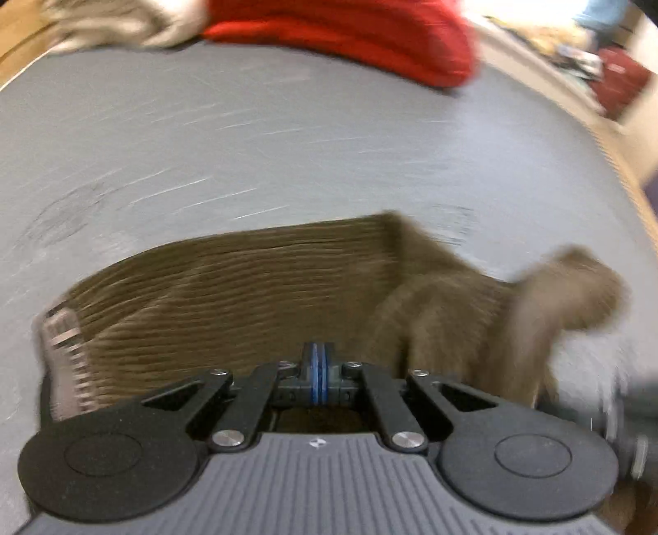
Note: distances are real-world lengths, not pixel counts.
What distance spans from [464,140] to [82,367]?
599mm

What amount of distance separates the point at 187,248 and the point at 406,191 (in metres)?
0.256

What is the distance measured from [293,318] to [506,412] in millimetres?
191

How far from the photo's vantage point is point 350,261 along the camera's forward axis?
281 millimetres

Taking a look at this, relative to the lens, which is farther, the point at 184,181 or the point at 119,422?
the point at 184,181

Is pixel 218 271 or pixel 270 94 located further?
pixel 270 94

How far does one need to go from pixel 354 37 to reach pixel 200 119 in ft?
1.252

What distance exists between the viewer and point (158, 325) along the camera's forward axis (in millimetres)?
215

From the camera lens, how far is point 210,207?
0.292m

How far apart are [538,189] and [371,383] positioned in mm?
556

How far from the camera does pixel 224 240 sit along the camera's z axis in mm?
263

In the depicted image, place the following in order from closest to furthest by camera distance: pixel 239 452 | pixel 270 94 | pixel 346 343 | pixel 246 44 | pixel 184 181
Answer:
pixel 239 452 → pixel 346 343 → pixel 184 181 → pixel 270 94 → pixel 246 44

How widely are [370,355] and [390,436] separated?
0.568 ft

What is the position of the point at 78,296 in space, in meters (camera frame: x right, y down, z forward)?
(-0.207, 0.012, 0.200)

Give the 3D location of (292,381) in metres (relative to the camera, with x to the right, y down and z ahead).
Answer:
(-0.010, 0.032, 0.098)

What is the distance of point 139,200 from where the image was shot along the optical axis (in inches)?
11.09

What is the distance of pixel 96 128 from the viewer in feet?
1.067

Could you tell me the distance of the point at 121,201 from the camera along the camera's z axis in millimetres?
276

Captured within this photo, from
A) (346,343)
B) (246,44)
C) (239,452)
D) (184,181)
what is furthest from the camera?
(246,44)

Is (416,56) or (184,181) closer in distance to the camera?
(184,181)

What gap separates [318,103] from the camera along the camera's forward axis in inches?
16.59

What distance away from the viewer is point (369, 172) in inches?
14.20

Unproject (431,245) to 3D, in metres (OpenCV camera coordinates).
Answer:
(0.104, -0.035, 0.289)
